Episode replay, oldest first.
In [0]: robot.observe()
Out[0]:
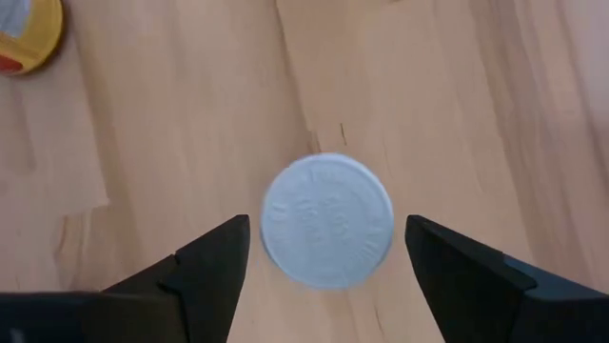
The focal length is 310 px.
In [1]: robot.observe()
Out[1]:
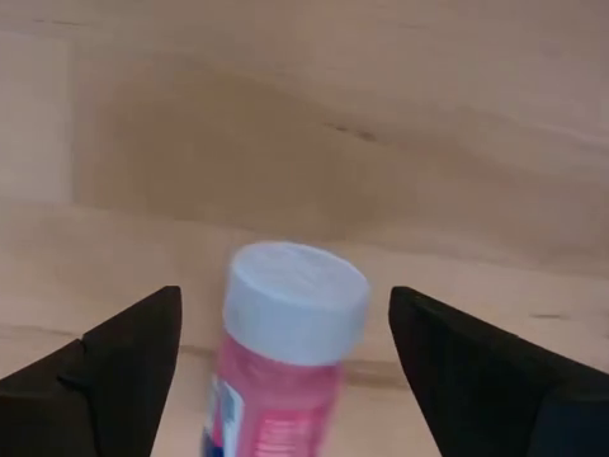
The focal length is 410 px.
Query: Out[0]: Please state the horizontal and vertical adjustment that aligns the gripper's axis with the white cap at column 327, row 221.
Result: 0.1 inches to the left, 0.2 inches up
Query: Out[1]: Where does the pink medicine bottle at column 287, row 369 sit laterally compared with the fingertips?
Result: 0.1 inches to the left
